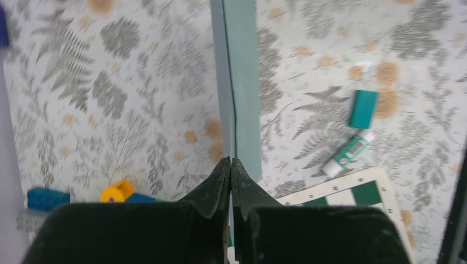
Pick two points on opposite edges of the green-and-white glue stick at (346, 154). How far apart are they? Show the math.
Physical size: about 8.1 cm
Edges: (326, 174), (370, 132)
Size in the image = sqrt((370 - 326)^2 + (174 - 132)^2) = 61 px
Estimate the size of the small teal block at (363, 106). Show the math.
Physical size: about 5.0 cm
Edges: (359, 127), (367, 90)
Size in the image = sqrt((367 - 359)^2 + (127 - 90)^2) = 38 px
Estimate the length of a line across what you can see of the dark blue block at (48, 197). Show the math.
Physical size: about 3.7 cm
Edges: (45, 211), (50, 189)
Size in the image = sqrt((50 - 45)^2 + (211 - 189)^2) = 23 px
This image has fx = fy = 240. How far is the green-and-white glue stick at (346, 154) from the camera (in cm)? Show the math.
Distance = focal length * physical size / size in the image = 240 * 8.1 / 61 = 31.9 cm
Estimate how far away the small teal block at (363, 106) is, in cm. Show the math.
Distance = focal length * physical size / size in the image = 240 * 5.0 / 38 = 31.6 cm
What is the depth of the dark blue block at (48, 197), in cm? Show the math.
Distance = focal length * physical size / size in the image = 240 * 3.7 / 23 = 38.6 cm
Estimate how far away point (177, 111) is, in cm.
36.0
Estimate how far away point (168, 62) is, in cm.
34.7
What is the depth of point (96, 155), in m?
0.393
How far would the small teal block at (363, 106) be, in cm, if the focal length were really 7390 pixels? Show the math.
Distance = focal length * physical size / size in the image = 7390 * 5.0 / 38 = 972.4 cm
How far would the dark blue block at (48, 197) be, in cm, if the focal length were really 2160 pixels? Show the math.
Distance = focal length * physical size / size in the image = 2160 * 3.7 / 23 = 347.5 cm
